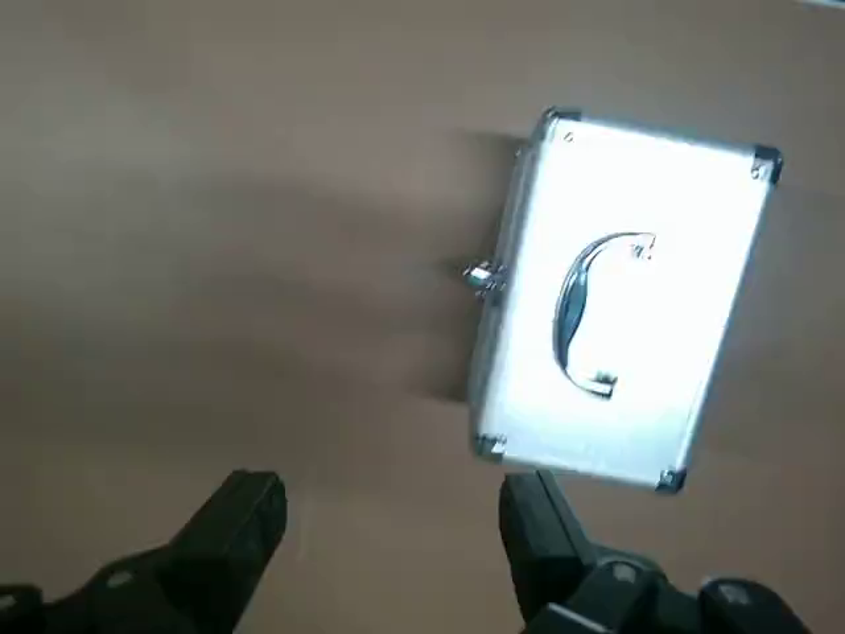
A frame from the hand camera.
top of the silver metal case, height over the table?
Around 13.5 cm.
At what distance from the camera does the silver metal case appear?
Around 37.0 cm.
